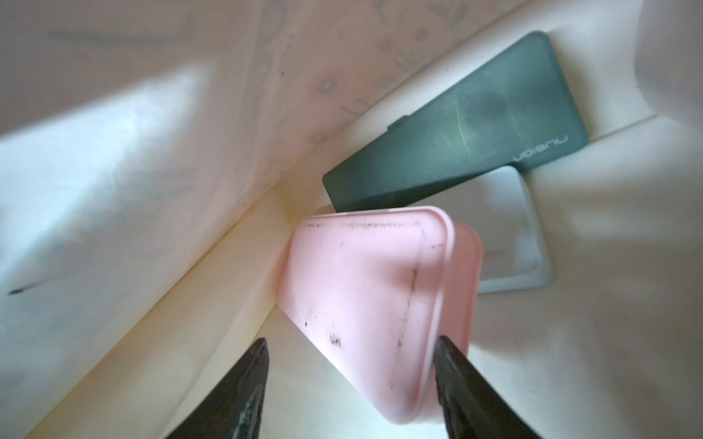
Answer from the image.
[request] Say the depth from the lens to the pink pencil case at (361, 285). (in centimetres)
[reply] Looking through the camera, the pink pencil case at (361, 285) is about 14.0 centimetres away.
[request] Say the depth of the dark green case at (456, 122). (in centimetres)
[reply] Looking through the camera, the dark green case at (456, 122) is about 16.6 centimetres away.
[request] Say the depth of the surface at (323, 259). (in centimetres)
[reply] Looking through the camera, the surface at (323, 259) is about 18.8 centimetres away.
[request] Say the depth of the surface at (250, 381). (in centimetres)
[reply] Looking through the camera, the surface at (250, 381) is about 7.8 centimetres away.
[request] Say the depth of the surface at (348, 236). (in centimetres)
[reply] Looking through the camera, the surface at (348, 236) is about 16.8 centimetres away.
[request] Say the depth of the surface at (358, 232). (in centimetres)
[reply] Looking through the camera, the surface at (358, 232) is about 15.9 centimetres away.
